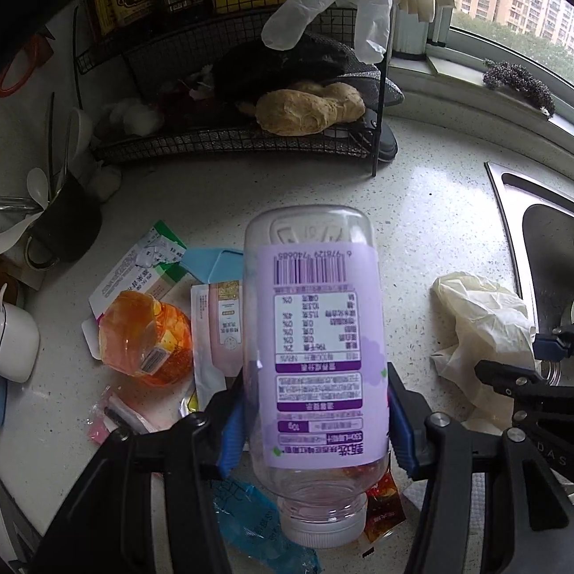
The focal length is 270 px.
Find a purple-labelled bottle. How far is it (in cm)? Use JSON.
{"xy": [315, 379], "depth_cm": 7.3}
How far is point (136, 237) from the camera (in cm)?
23.0
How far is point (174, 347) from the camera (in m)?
0.15
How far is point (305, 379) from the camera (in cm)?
7.3
